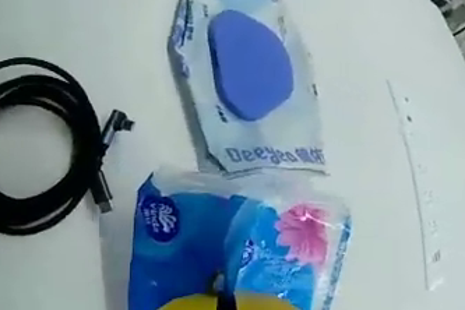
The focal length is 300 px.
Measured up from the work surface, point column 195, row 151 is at 0.000 m.
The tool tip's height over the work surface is 0.071 m.
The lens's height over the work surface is 0.193 m.
